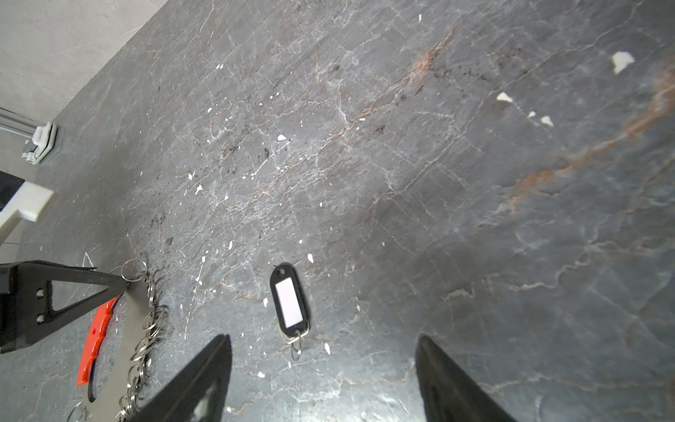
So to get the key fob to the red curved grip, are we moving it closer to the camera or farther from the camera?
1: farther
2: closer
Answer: 1
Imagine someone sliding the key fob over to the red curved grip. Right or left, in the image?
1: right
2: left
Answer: 2
